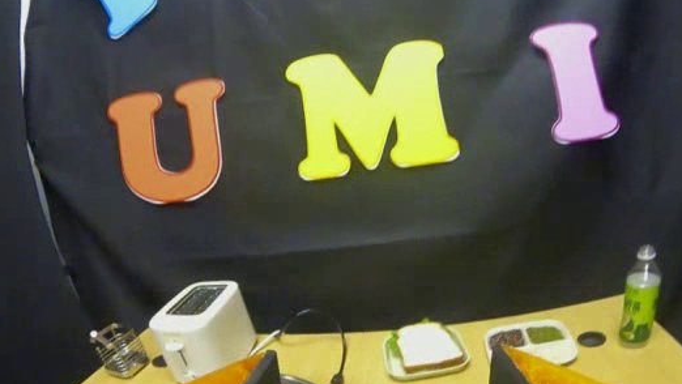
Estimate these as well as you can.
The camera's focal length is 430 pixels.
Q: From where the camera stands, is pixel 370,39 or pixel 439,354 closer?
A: pixel 439,354
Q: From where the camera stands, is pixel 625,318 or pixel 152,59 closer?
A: pixel 625,318
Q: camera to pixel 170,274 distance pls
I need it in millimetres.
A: 1010
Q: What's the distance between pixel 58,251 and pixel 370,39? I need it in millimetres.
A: 1059
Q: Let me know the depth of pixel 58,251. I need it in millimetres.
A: 982
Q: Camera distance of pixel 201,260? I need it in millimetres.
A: 1001
